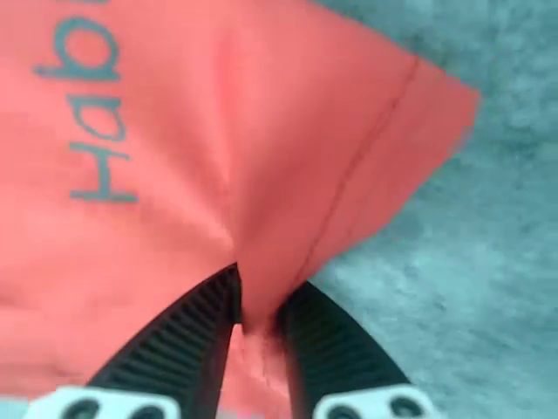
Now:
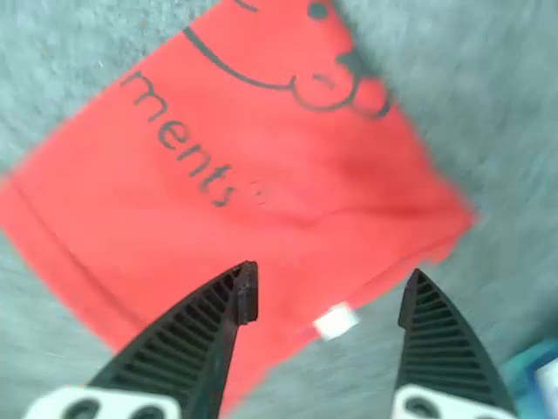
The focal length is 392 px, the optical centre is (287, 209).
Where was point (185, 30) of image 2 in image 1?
out of view
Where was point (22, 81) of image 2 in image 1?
out of view
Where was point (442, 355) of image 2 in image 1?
on the gripper
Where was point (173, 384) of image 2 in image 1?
on the gripper
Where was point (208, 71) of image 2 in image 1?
out of view
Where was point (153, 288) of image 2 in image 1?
[47, 300]
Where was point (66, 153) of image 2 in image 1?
out of view
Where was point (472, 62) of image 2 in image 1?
out of view
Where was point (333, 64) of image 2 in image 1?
out of view
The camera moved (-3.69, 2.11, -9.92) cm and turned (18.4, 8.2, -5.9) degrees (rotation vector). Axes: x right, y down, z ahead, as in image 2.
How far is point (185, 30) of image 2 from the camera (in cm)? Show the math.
In image 1: out of view, so can't triangulate
Depth by eye ≈ 17.9 cm
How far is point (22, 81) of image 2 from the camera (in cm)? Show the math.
In image 1: out of view, so can't triangulate
Depth by eye ≈ 18.1 cm
